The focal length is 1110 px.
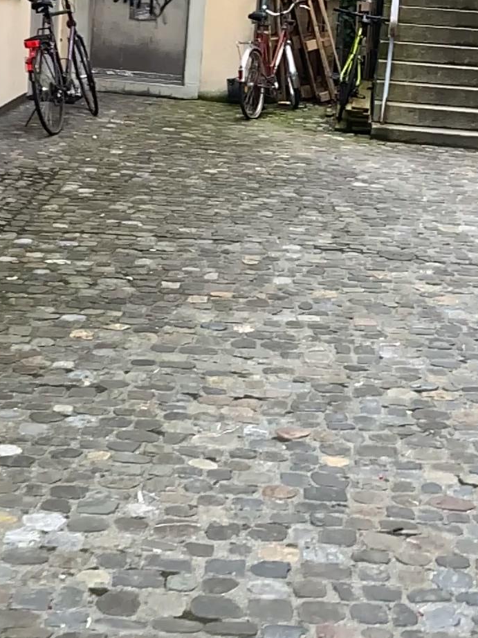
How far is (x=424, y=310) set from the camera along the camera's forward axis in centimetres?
481

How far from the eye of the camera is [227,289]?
4945 mm

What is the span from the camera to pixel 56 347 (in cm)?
417

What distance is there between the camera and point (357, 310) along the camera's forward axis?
4.77 meters

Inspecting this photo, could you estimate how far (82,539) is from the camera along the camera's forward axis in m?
2.91

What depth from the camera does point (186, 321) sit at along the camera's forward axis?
14.9 ft

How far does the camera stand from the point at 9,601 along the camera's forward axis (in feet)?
8.66

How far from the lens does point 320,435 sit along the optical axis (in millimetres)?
3579
